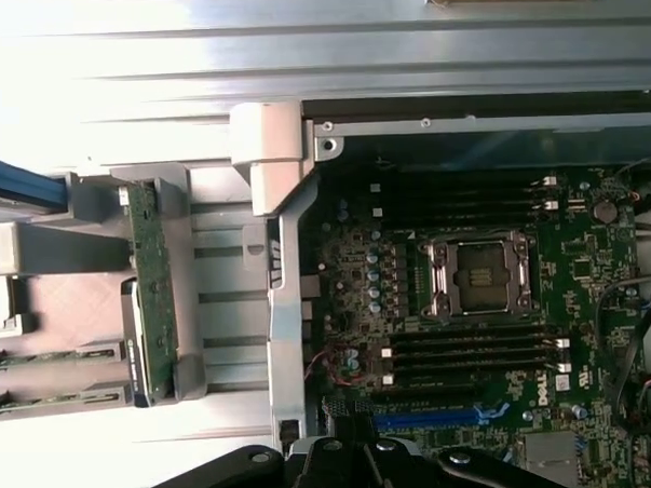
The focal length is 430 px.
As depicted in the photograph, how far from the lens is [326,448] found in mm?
103

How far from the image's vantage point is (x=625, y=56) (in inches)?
15.46

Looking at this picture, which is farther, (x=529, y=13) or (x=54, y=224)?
(x=529, y=13)

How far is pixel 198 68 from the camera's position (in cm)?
38.8

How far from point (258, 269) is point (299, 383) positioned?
0.18 metres

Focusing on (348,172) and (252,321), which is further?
(252,321)

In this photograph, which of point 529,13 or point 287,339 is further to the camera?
point 529,13

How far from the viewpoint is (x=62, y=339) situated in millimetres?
363

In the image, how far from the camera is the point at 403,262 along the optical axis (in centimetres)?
35.6

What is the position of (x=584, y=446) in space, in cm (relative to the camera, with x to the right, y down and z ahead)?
(22.2, 17.4, 35.6)

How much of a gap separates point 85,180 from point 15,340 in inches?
5.98

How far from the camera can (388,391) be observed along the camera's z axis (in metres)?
0.35

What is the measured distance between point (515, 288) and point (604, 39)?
25.3 cm

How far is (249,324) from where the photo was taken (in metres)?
0.38

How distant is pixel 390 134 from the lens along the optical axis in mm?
218

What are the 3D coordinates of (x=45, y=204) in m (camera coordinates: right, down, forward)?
(-0.208, -0.029, 0.315)

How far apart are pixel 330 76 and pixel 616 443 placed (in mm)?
411

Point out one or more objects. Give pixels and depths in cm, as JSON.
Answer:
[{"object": "processor socket", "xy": [477, 275], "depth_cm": 36.1}]
